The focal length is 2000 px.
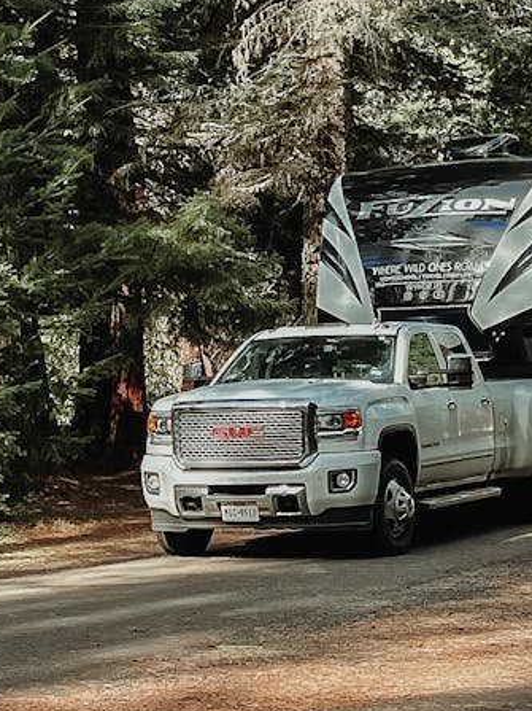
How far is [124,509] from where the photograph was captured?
73.1 feet

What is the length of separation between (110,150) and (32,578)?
9642 millimetres

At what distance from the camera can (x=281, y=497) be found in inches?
623

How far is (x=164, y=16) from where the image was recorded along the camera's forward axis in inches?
1012

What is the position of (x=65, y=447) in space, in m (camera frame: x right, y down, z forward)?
(-1.98, 0.91, 20.09)

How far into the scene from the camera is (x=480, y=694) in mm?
9398

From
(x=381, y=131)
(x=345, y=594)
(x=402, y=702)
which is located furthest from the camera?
(x=381, y=131)

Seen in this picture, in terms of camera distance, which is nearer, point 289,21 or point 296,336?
point 296,336

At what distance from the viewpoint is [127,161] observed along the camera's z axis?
24720 millimetres

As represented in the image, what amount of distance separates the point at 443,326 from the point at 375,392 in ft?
7.03

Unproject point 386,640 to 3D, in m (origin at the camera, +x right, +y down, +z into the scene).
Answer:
(0.68, 1.59, 11.39)

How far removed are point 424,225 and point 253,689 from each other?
35.0 ft

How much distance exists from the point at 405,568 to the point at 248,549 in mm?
2751

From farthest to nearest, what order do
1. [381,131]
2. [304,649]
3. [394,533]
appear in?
[381,131] → [394,533] → [304,649]

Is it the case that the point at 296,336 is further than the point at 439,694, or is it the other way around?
the point at 296,336

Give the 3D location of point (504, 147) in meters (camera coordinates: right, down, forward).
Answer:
(2.61, -2.27, 21.75)

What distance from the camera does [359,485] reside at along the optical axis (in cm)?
1593

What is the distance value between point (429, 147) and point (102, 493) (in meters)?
7.79

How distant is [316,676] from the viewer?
10131 millimetres

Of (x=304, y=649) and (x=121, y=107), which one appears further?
(x=121, y=107)

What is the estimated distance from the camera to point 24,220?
1967 centimetres

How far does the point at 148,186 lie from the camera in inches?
1027

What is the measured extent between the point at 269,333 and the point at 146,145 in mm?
8020
